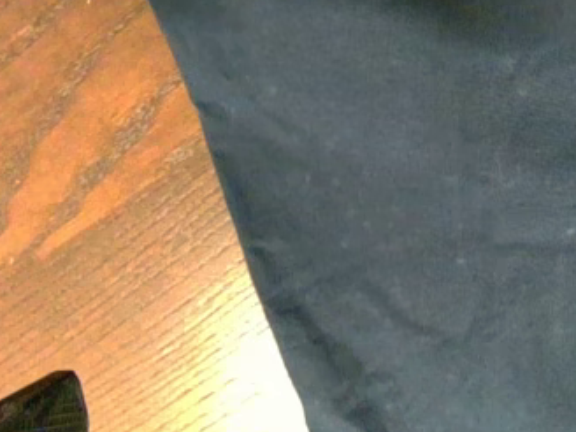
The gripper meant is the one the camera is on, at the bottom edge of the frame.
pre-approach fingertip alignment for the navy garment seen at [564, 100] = 60mm to the right, 30mm up
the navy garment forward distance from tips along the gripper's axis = 95mm
